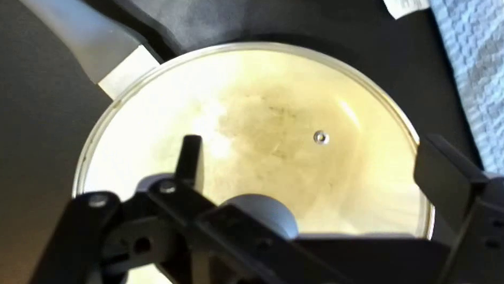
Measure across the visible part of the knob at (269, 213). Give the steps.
Real size: about 4.7 cm
Endpoints: (235, 197), (297, 227)
Size in pixels = sqrt((297 - 235)^2 + (227 - 197)^2) = 69 px
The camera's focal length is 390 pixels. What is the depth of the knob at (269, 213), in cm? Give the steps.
Distance = focal length * real size / size in pixels = 390 * 4.7 / 69 = 26.6 cm
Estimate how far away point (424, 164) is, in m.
0.155
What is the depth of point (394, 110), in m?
0.278
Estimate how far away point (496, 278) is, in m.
0.073
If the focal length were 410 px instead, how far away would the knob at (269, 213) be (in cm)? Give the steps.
Distance = focal length * real size / size in pixels = 410 * 4.7 / 69 = 27.9 cm
